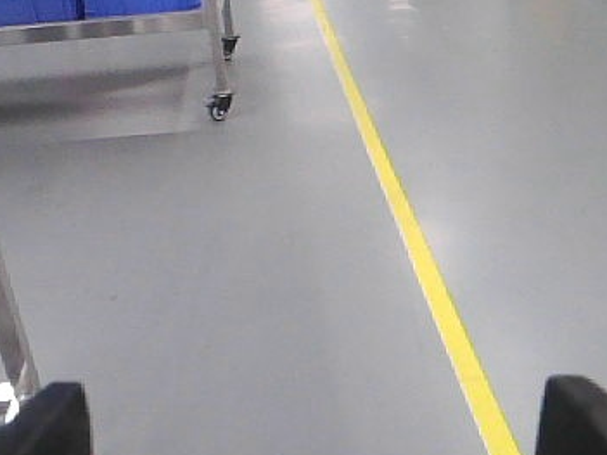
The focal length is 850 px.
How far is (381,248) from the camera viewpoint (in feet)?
6.95

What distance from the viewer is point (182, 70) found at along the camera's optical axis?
11.668 ft

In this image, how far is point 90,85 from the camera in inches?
136.38

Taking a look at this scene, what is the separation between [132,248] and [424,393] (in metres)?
0.95

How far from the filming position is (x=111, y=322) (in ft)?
6.32

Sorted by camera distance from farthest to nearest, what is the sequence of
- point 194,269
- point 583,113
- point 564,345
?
point 583,113
point 194,269
point 564,345

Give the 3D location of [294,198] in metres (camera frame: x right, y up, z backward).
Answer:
(-0.024, 0.084, -2.413)

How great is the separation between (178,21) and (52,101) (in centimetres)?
76.6

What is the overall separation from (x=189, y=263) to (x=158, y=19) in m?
1.09

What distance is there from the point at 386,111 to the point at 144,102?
0.94m

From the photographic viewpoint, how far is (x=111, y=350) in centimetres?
183.5

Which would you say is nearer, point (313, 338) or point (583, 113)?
point (313, 338)

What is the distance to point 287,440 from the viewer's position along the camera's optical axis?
1.54 meters

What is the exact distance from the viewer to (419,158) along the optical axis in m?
2.59

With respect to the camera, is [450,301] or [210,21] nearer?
[450,301]

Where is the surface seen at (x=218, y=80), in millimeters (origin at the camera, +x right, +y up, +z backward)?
(-295, 514, -2977)

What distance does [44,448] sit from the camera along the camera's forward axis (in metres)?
0.11

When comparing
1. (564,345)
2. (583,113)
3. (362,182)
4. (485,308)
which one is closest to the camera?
(564,345)

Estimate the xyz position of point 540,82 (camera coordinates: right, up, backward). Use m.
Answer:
(0.863, 0.530, -3.086)

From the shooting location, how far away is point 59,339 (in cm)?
188.6

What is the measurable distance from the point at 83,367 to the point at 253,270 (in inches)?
18.96

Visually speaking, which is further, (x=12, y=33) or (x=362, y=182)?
(x=12, y=33)

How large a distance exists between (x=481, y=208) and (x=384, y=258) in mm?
360
